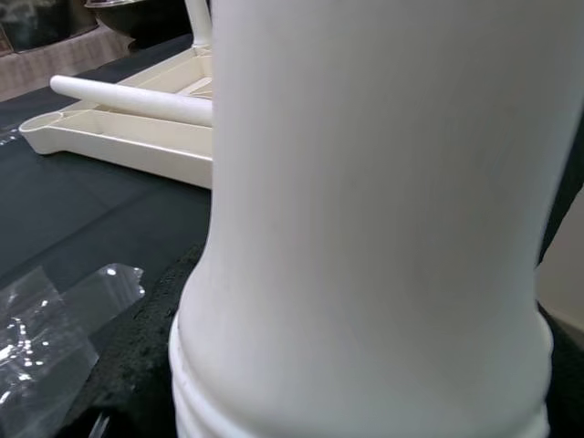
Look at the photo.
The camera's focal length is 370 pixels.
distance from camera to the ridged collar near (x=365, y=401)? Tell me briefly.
The ridged collar near (x=365, y=401) sits 5.9 centimetres from the camera.

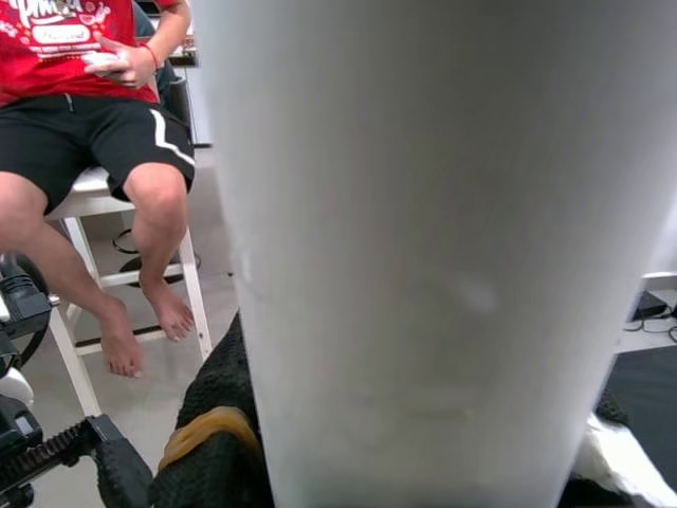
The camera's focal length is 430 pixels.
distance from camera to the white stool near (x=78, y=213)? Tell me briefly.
The white stool near (x=78, y=213) sits 93.9 centimetres from the camera.

